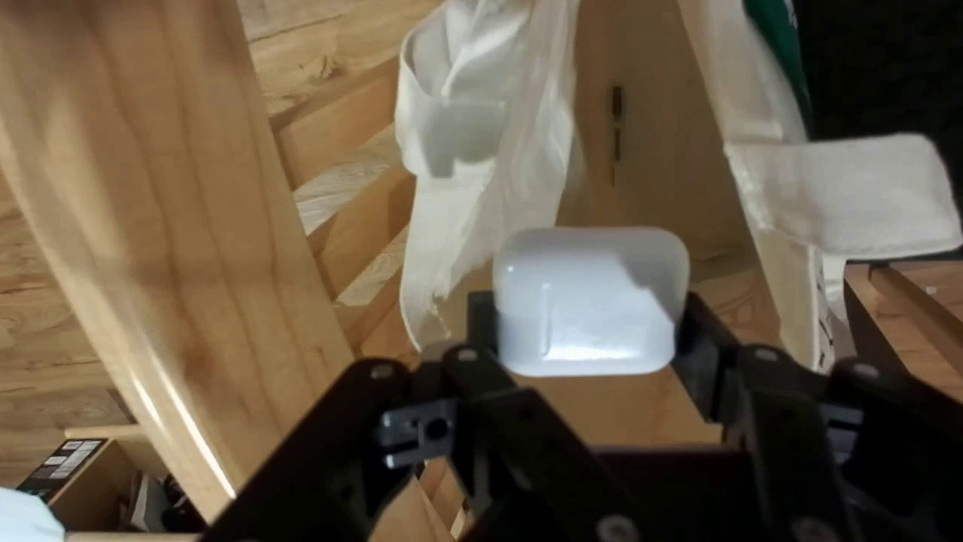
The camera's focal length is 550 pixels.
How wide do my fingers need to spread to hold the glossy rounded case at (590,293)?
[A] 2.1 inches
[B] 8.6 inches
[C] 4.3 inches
A
